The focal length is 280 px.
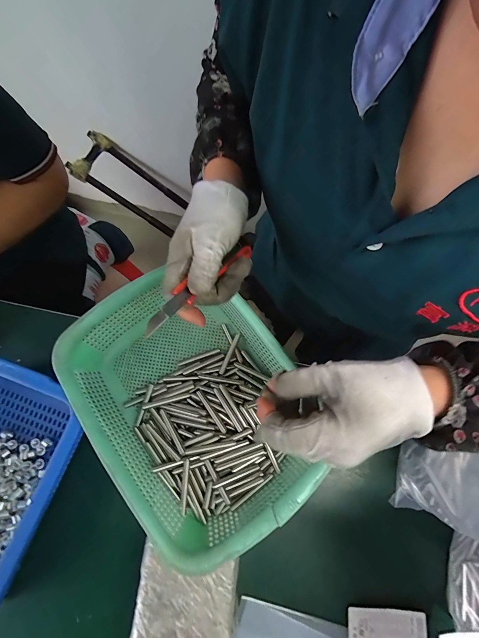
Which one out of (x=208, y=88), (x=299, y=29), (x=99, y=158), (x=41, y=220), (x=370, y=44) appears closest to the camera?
(x=370, y=44)

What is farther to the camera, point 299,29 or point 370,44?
point 299,29

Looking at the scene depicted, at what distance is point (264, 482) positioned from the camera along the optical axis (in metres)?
0.328

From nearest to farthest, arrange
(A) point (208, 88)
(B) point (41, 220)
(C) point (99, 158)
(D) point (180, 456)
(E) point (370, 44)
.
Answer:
(E) point (370, 44) → (A) point (208, 88) → (D) point (180, 456) → (B) point (41, 220) → (C) point (99, 158)

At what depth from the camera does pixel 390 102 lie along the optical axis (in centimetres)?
14.3

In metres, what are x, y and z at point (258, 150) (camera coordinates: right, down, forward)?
(0.016, -0.140, 0.236)

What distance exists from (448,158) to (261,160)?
0.441 feet

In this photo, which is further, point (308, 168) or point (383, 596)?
point (383, 596)

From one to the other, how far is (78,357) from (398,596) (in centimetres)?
48.4

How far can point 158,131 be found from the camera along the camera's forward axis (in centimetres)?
90.8

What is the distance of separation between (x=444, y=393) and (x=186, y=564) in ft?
0.877

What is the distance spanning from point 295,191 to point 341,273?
0.264 ft

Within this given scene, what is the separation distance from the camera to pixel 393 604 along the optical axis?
13.48 inches

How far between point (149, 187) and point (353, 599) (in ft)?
4.250

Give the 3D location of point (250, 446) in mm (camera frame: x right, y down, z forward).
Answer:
(12, 149, 333)

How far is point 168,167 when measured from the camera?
3.494 ft

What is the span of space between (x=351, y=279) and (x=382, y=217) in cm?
6.4

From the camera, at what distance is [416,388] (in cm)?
18.4

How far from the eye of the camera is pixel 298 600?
1.145 ft

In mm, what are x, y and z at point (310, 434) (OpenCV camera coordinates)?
(45, 74, 182)

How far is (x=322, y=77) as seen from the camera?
0.569 feet

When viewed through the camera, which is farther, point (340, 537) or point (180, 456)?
point (340, 537)

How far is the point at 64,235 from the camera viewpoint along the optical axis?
624 millimetres
